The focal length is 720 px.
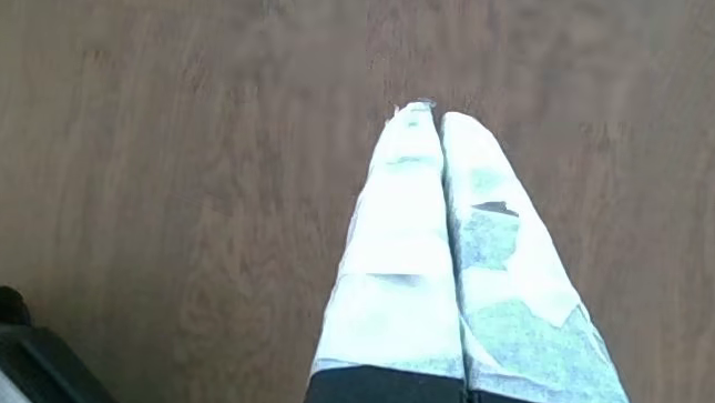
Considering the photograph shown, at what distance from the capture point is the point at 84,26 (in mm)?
673

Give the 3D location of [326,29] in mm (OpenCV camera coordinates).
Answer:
(-29, -162, 668)

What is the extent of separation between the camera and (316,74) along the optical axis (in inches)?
26.28

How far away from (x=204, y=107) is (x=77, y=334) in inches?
9.43

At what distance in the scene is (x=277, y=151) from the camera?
0.667m

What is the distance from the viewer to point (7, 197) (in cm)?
67.0

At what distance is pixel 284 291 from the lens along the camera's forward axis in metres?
0.664

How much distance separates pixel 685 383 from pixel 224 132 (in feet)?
1.596

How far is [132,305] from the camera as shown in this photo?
2.183ft

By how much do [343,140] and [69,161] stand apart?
0.843 feet

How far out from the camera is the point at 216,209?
2.186 ft

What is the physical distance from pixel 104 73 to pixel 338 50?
8.72 inches

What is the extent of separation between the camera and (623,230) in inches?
26.06

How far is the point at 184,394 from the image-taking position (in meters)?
0.663

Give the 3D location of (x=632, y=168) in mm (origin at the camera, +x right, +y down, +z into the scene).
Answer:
(257, -31, 663)

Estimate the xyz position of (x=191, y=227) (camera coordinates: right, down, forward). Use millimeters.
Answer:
(-154, 23, 666)

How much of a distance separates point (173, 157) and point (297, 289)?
16.9 centimetres

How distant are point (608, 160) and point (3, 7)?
0.590 meters
